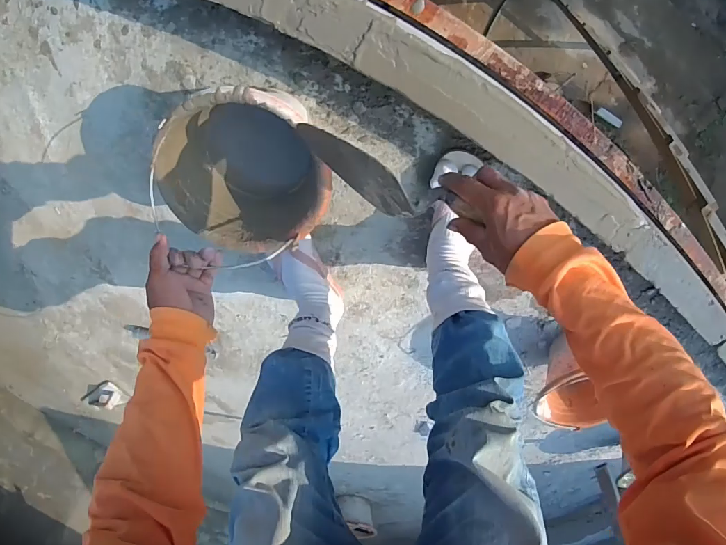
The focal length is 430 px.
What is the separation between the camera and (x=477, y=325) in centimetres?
56.0

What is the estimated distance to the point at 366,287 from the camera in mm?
876

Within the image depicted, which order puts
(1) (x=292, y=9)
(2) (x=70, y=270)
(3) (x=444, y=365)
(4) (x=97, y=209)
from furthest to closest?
(2) (x=70, y=270) → (4) (x=97, y=209) → (3) (x=444, y=365) → (1) (x=292, y=9)

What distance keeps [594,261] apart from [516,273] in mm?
69

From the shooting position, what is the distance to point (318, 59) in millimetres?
576

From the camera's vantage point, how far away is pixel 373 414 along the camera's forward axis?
1.233m

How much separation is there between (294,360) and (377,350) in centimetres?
41.0

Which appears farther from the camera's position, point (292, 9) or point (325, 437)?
point (325, 437)

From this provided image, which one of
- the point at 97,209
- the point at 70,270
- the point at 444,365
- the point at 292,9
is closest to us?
the point at 292,9

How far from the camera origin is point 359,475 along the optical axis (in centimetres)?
158.9

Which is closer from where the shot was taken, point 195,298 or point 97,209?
point 195,298

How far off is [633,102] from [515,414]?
2032mm

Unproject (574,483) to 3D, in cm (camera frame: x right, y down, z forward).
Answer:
(93.8, 90.8, 153.5)

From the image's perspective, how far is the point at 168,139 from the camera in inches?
20.35

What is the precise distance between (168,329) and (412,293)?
0.574 meters

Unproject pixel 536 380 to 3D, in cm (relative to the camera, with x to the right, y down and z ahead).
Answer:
(46.3, 28.3, 104.5)

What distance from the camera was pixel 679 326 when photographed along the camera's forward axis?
858mm

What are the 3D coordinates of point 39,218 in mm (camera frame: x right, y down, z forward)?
(-801, -141, 835)

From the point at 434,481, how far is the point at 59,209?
3.144 ft

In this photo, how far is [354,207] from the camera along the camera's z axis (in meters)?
0.755

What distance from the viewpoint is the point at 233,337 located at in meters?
1.054

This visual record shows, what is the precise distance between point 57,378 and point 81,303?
727mm

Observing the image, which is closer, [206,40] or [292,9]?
[292,9]
